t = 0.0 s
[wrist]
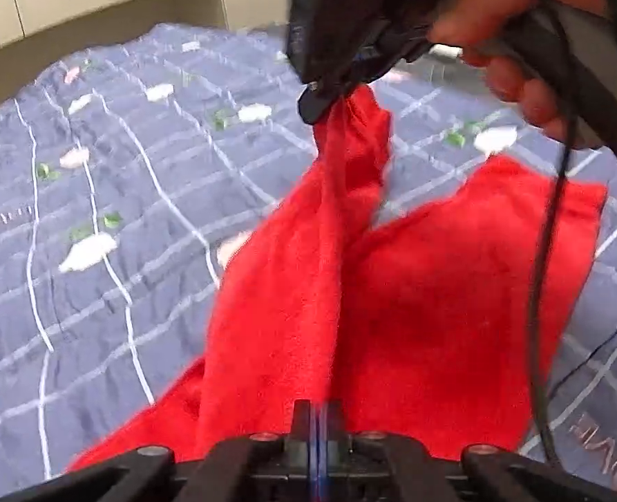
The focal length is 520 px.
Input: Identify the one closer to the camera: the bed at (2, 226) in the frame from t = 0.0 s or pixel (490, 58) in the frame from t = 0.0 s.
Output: Pixel (490, 58) in the frame from t = 0.0 s.
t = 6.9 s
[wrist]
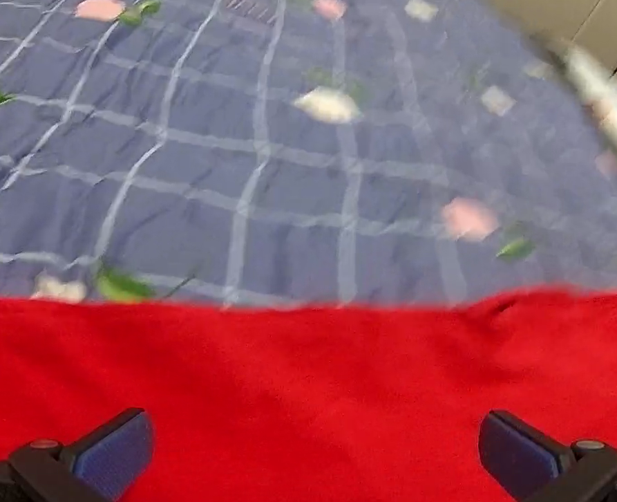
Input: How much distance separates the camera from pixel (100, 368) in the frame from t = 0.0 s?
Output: 0.279 meters.
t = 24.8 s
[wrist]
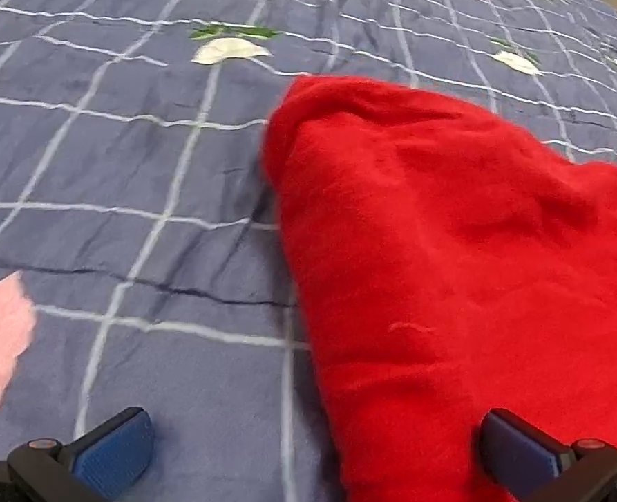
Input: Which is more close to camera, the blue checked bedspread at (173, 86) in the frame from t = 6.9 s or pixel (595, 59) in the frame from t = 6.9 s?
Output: The blue checked bedspread at (173, 86) in the frame from t = 6.9 s.
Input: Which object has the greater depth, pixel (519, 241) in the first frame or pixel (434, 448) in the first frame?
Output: Pixel (519, 241) in the first frame.
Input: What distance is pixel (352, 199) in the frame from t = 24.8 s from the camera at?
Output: 0.177 meters.
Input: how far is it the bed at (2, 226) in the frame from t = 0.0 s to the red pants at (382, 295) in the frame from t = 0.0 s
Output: 0.413 meters.
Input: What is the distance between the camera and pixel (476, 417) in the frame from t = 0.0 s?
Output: 0.205 meters.
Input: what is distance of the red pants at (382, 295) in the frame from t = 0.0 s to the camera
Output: 0.271 meters.
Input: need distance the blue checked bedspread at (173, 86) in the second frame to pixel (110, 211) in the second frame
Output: 0.139 meters.
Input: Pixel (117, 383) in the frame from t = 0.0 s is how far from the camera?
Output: 0.268 meters.
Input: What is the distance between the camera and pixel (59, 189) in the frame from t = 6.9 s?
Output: 0.245 meters.
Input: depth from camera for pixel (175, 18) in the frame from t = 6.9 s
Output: 0.415 meters.
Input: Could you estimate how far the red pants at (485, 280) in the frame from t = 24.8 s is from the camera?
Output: 0.199 meters.
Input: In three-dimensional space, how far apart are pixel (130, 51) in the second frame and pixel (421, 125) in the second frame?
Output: 0.241 meters.
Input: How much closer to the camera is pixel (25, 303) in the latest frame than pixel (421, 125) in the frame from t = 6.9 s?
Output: 0.250 meters.
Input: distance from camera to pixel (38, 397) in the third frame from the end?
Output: 0.266 meters.
